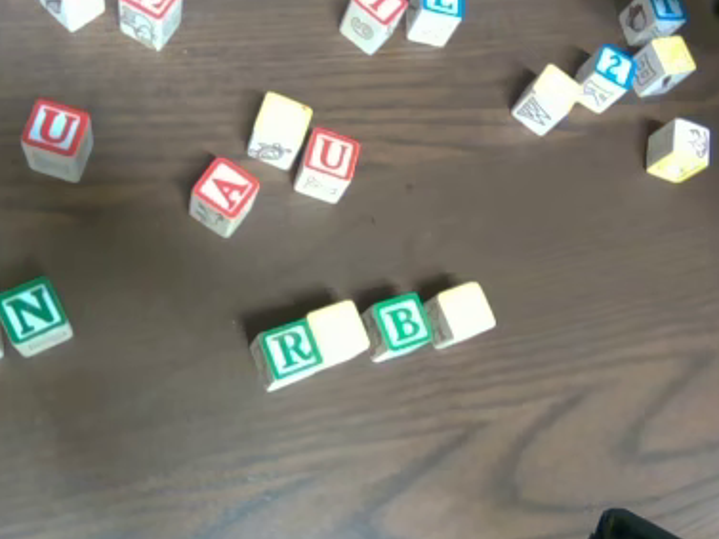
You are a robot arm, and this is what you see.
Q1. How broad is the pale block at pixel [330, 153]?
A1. 3.1 cm

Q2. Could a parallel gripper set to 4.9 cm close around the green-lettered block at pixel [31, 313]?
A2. Yep

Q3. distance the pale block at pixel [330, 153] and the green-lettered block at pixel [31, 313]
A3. 19.6 cm

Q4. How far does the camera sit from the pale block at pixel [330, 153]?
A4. 37.7 cm

